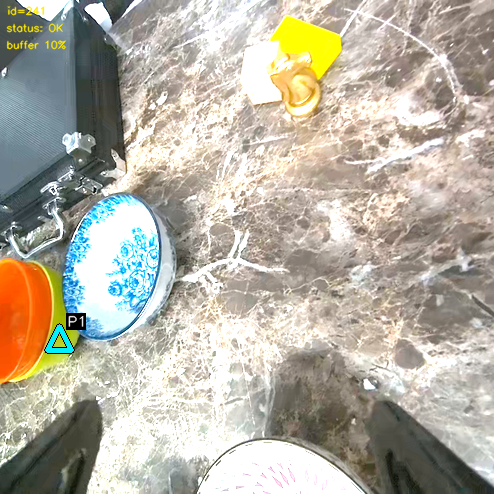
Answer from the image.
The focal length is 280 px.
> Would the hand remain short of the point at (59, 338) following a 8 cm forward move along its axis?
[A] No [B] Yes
B
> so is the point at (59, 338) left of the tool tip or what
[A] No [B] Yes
B
